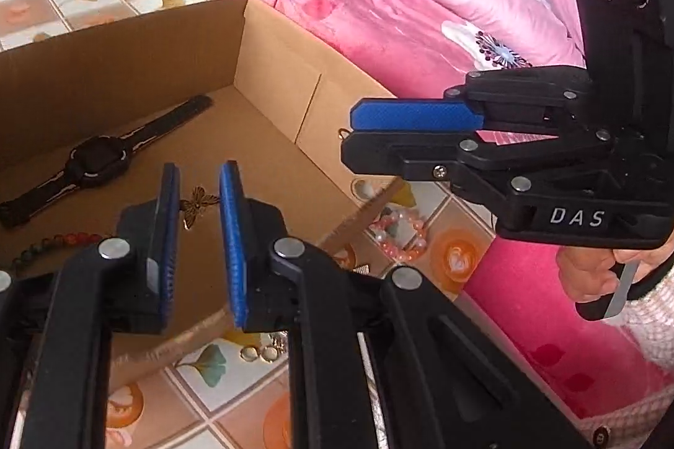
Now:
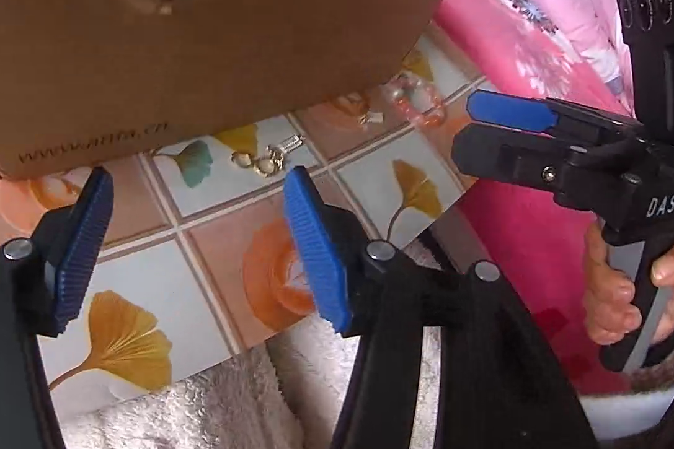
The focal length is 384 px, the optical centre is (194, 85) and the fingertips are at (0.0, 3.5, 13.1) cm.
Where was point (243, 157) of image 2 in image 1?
[250, 351]
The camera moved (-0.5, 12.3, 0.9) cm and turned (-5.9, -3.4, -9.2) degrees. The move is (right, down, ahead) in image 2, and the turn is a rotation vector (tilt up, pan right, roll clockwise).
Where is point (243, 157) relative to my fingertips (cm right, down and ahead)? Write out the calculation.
In image 1: (250, 351)
Lens distortion: too large to triangulate
Estimated depth ≈ 22.7 cm
Right of the camera = (x - centre x) * depth / focal length = (243 - 194) * 22.7 / 384 = 2.9 cm
Down from the camera = (y - centre y) * depth / focal length = (157 - 85) * 22.7 / 384 = 4.3 cm
From the fingertips = (right, down, depth) - fingertips = (2.9, 4.3, 22.7) - (0.0, 3.5, 13.1) = (2.9, 0.8, 9.6) cm
Between the fingers? no
